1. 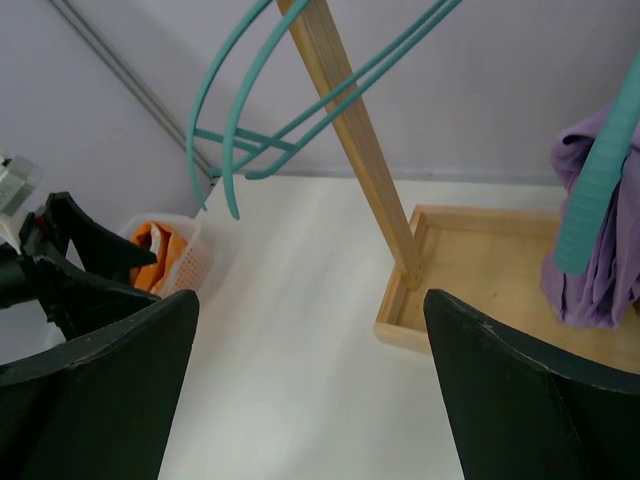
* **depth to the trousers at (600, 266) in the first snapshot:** 29 centimeters
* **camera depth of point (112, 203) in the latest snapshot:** 91 centimeters
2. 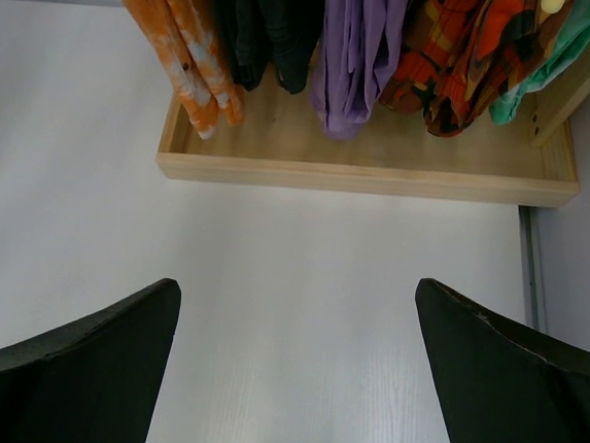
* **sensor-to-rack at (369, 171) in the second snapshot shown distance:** 54 centimeters
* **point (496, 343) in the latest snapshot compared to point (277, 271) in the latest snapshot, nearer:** point (496, 343) in the latest snapshot
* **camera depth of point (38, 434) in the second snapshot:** 7 centimeters
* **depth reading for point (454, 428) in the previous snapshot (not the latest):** 12 centimeters
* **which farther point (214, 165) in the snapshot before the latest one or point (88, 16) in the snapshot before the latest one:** point (214, 165) in the snapshot before the latest one
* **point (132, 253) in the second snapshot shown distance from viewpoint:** 57 centimeters
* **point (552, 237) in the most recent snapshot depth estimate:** 55 centimeters
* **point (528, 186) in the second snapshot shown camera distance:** 52 centimeters
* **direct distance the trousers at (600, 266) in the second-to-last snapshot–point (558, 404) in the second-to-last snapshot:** 28 centimeters
